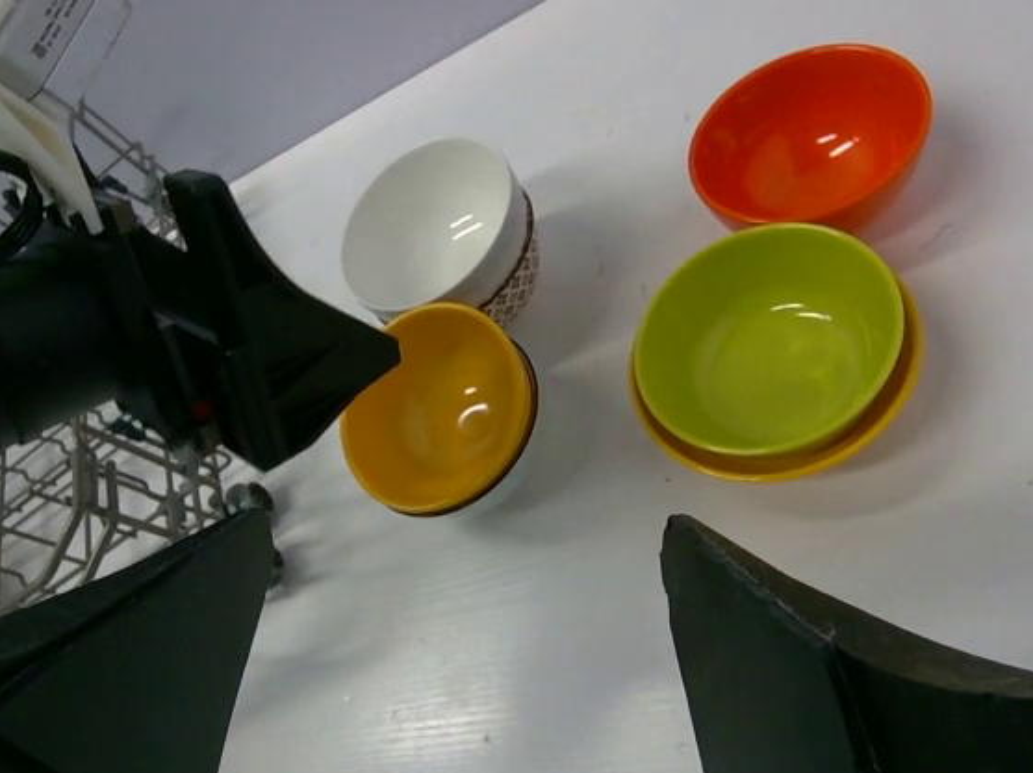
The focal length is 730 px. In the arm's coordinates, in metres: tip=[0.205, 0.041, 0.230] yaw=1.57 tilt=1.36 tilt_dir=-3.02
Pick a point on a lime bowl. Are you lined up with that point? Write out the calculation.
Lime bowl: at (766, 343)
Spot straight below the gripper: (727, 676)
Error right in the image ≈ 0.044 m
Error up in the image ≈ 0.154 m
Image right, in the arm's axes = (cos(yaw), sin(yaw)) = (cos(1.57), sin(1.57)) = (0.001, 1.000)
Image up, in the arm's axes = (-sin(yaw), cos(yaw)) = (-1.000, 0.001)
Move = error right · image right + error up · image up = 0.044 · (0.001, 1.000) + 0.154 · (-1.000, 0.001) = (-0.154, 0.044) m
New position = tip + move = (0.205, 0.041) + (-0.154, 0.044) = (0.051, 0.085) m
Distance to move = √((-0.154)² + 0.044²) = 0.160 m
Lined up (within 0.02 m)? 0.160 ≥ 0.02, so no
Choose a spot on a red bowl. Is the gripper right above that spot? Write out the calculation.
Red bowl: at (813, 139)
Spot straight below the gripper: (727, 676)
Error right in the image ≈ 0.087 m
Error up in the image ≈ 0.266 m
Image right, in the arm's axes = (cos(yaw), sin(yaw)) = (cos(1.57), sin(1.57)) = (0.001, 1.000)
Image up, in the arm's axes = (-sin(yaw), cos(yaw)) = (-1.000, 0.001)
Move = error right · image right + error up · image up = 0.087 · (0.001, 1.000) + 0.266 · (-1.000, 0.001) = (-0.266, 0.087) m
New position = tip + move = (0.205, 0.041) + (-0.266, 0.087) = (-0.061, 0.128) m
Distance to move = √((-0.266)² + 0.087²) = 0.280 m
Lined up (within 0.02 m)? 0.280 ≥ 0.02, so no
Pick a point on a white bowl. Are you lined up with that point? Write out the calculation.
White bowl: at (438, 227)
Spot straight below the gripper: (727, 676)
Error right in the image ≈ -0.126 m
Error up in the image ≈ 0.269 m
Image right, in the arm's axes = (cos(yaw), sin(yaw)) = (cos(1.57), sin(1.57)) = (0.001, 1.000)
Image up, in the arm's axes = (-sin(yaw), cos(yaw)) = (-1.000, 0.001)
Move = error right · image right + error up · image up = -0.126 · (0.001, 1.000) + 0.269 · (-1.000, 0.001) = (-0.269, -0.126) m
New position = tip + move = (0.205, 0.041) + (-0.269, -0.126) = (-0.064, -0.085) m
Distance to move = √((-0.269)² + (-0.126)²) = 0.297 m
Lined up (within 0.02 m)? 0.297 ≥ 0.02, so no
